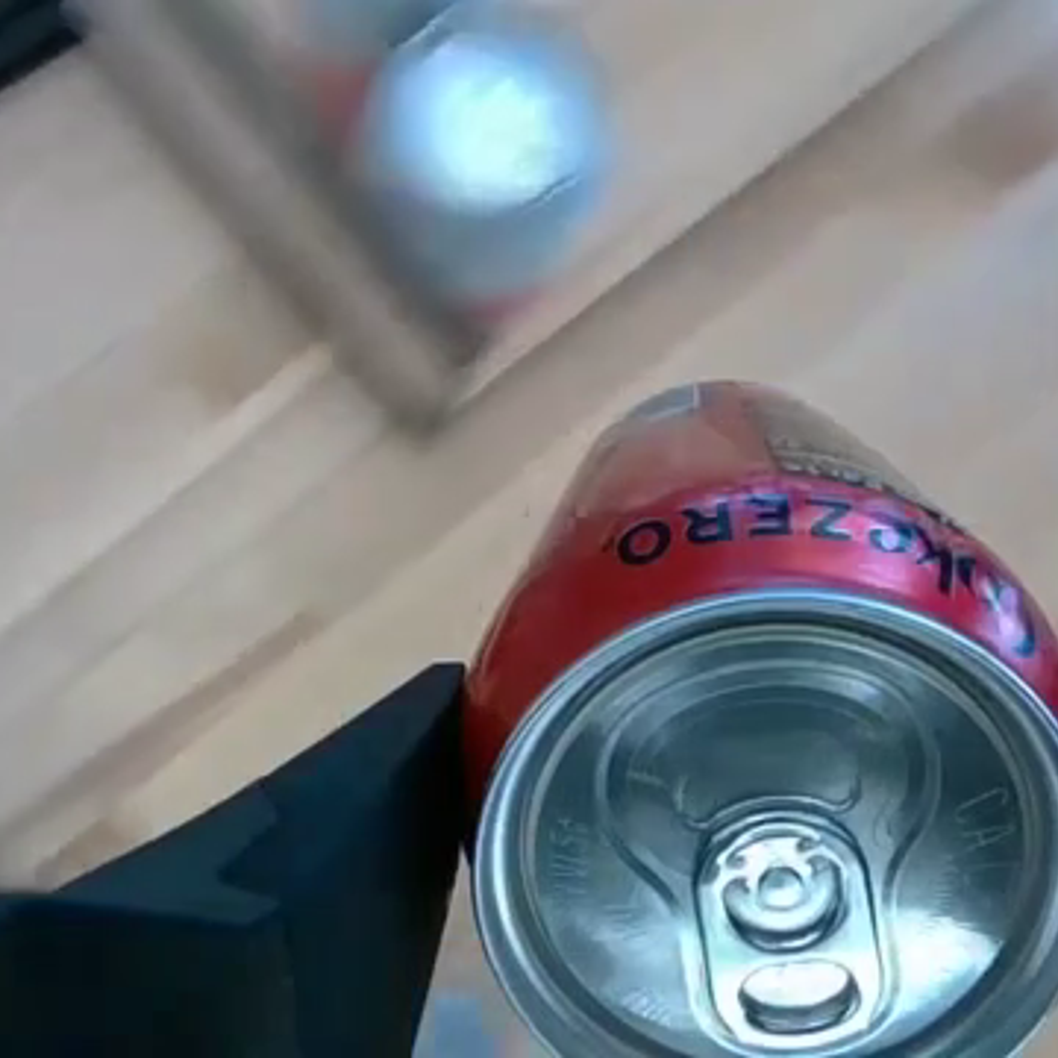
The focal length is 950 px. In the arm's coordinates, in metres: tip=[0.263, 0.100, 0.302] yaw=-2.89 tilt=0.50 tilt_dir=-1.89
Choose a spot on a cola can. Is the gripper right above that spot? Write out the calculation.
Cola can: at (783, 847)
Where the gripper would land: (719, 704)
Error right in the picture ~ -0.004 m
Error up in the picture ~ -0.009 m
Picture right, in the arm's axes = (cos(yaw), sin(yaw)) = (cos(-2.89), sin(-2.89)) = (-0.969, -0.249)
Picture up, in the arm's axes = (-sin(yaw), cos(yaw)) = (0.249, -0.969)
Move = error right * picture right + error up * picture up = -0.004 * (-0.969, -0.249) + (-0.009) * (0.249, -0.969) = (0.002, 0.010) m
New position = tip + move = (0.263, 0.100) + (0.002, 0.010) = (0.265, 0.110) m
Distance to move = sqrt(0.002**2 + 0.010**2) = 0.010 m
Lined up (within 0.02 m)? 0.010 < 0.02, so yes
